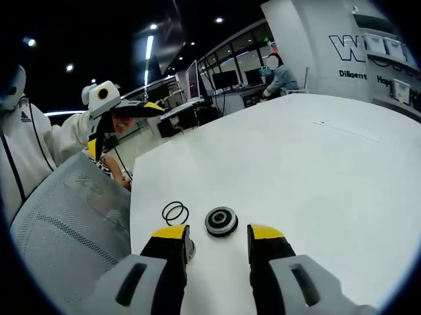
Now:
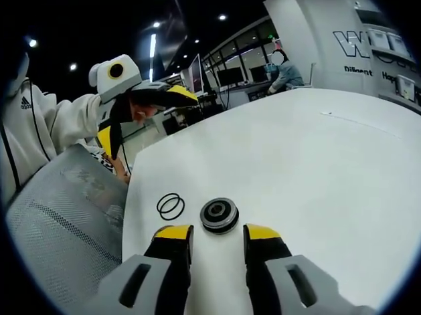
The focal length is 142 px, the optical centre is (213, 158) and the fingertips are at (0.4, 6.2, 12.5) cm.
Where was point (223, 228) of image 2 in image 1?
[225, 233]
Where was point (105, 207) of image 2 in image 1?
[104, 212]
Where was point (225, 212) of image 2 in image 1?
[226, 219]
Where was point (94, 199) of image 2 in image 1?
[93, 203]
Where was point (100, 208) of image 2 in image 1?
[100, 212]
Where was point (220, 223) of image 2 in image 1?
[222, 229]
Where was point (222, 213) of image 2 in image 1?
[224, 220]
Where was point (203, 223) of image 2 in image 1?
[207, 229]
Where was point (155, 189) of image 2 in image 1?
[157, 197]
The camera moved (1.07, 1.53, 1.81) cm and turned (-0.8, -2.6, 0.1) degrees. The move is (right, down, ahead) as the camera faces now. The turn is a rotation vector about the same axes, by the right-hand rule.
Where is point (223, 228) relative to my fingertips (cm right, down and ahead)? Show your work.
Same point in image 1: (225, 233)
Lens distortion: small
Corrected for the turn = (225, 233) rotated by (0.8, 2.6, -0.1) degrees = (232, 231)
Disparity in x = 232 − 223 = 9 px, too small to triangulate
Depth by eye ≈ 13.2 cm
Right of the camera ≈ 1.0 cm
Down from the camera ≈ 7.1 cm
From the fingertips = (right, down, depth) − fingertips = (1.0, 7.1, 13.2) − (0.4, 6.2, 12.5) = (0.6, 0.9, 0.7) cm
Would the fingertips close on that exact spot? maybe
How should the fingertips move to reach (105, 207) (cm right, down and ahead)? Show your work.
Same point in image 1: (104, 212)
Lens distortion: too large to triangulate
Depth by eye ≈ 21.2 cm
Right of the camera ≈ -21.9 cm
Down from the camera ≈ 9.9 cm
From the fingertips = (right, down, depth) − fingertips = (-21.9, 9.9, 21.2) − (0.4, 6.2, 12.5) = (-22.3, 3.7, 8.7) cm
Would the fingertips close on that exact spot? no
